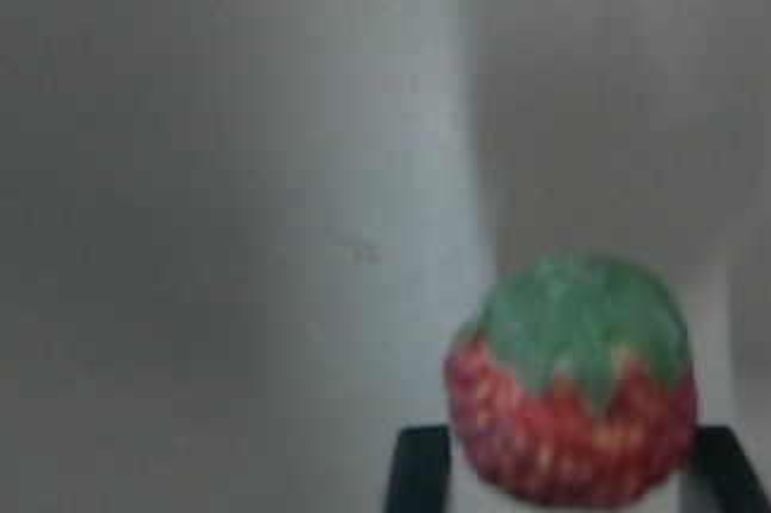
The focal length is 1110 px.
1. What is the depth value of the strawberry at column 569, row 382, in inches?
About 5.7 inches.
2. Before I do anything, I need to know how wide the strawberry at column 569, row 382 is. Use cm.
3.4 centimeters wide.
